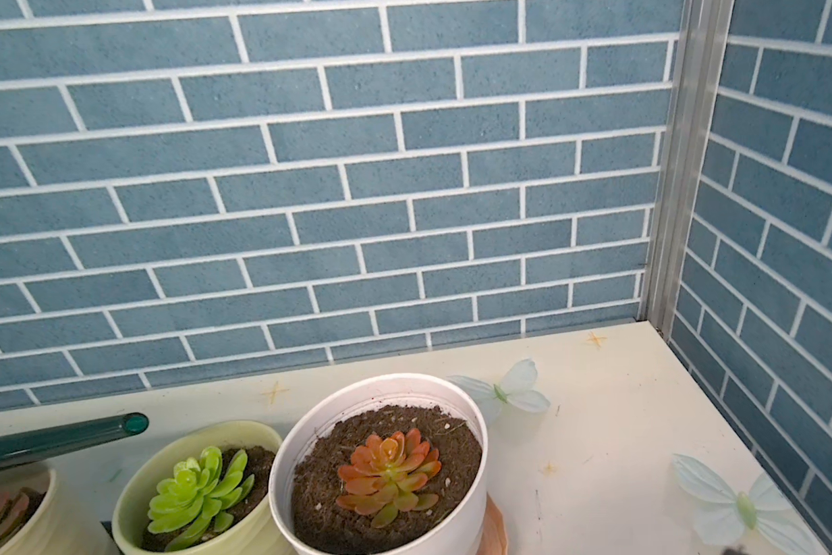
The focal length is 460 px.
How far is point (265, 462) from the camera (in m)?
0.32
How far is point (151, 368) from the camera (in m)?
0.54
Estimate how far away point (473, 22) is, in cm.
41.7
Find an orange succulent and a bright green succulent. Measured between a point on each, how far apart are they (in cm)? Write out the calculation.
Orange succulent: at (395, 464), depth ~ 28.1 cm
Bright green succulent: at (192, 500), depth ~ 28.8 cm
Offset in the image plane ~ 13.2 cm
Depth offset = 28.8 - 28.1 = 0.7 cm
Distance = sqrt(offset in the image plane**2 + depth offset**2) = sqrt(13.2**2 + 0.7**2) = 13.2 cm
